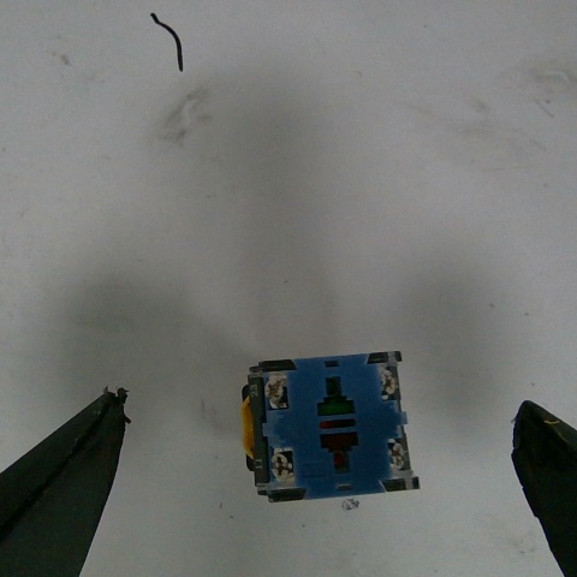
the depth at the small yellow-capped push button @ (329, 441), in centimetres? Digits only.
10
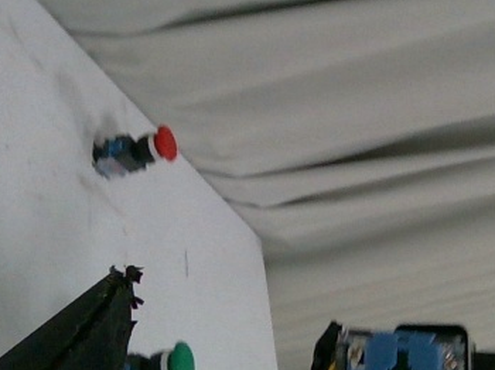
the depth at the green button @ (163, 366), in centimetres? Digits only.
46
